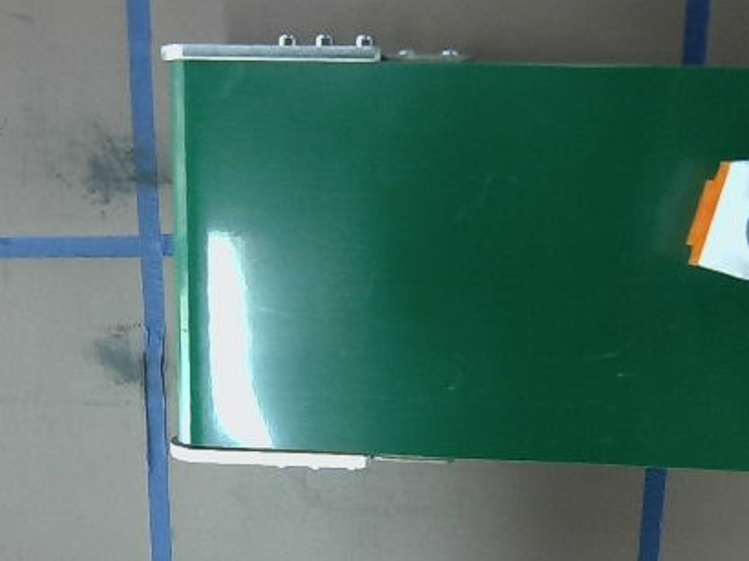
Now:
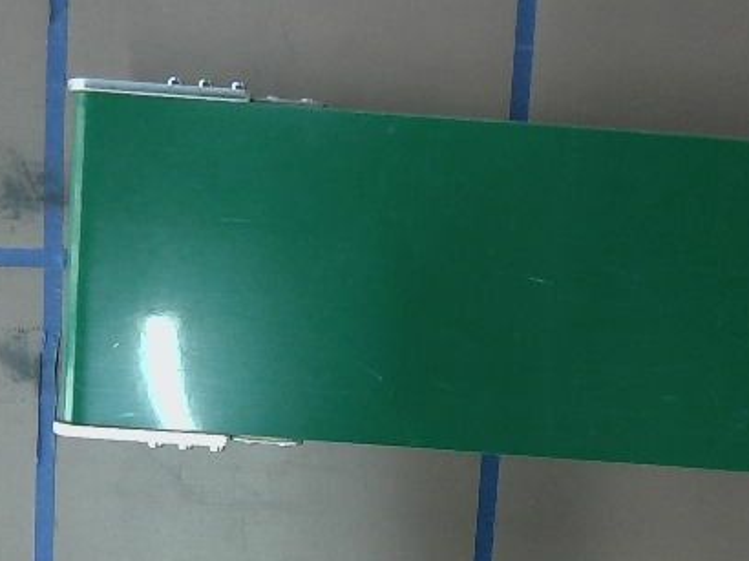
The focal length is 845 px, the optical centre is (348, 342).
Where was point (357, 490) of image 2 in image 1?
[502, 491]
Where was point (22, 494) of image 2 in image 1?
[134, 503]
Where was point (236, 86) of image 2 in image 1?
[362, 42]
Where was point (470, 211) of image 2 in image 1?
[654, 179]
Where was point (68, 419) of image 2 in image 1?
[184, 442]
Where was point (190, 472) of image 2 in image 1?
[316, 476]
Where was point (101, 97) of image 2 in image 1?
[202, 66]
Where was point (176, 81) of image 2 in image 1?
[289, 39]
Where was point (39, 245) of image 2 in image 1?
[133, 232]
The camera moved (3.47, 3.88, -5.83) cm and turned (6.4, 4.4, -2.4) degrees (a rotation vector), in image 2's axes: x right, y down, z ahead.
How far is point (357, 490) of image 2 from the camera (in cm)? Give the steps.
Same point in image 1: (502, 491)
Lens distortion: small
With the camera's turn undone = (502, 491) rotated by (-6.4, -4.4, 2.4) degrees = (430, 594)
Disparity in y = 594 - 490 = 104 px
Pixels from centre = 594 - 342 = 252 px
Depth = (focal length * move down - pixels from centre * move ahead) / disparity = (845 * 3.88 - 252 * (-5.83)) / 104 = (3278.6 - (-1469.16)) / 104 = 4747.76 / 104 = 45.7 cm
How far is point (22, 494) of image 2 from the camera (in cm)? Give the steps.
Same point in image 1: (134, 503)
Lens distortion: small
With the camera's turn undone = (134, 503) rotated by (-6.4, -4.4, 2.4) degrees = (47, 597)
Disparity in y = 597 - 494 = 103 px
Pixels from centre = 597 - 342 = 255 px
Depth = (focal length * move down - pixels from centre * move ahead) / disparity = (845 * 3.88 - 255 * (-5.83)) / 103 = (3278.6 - (-1486.65)) / 103 = 4765.25 / 103 = 46.3 cm
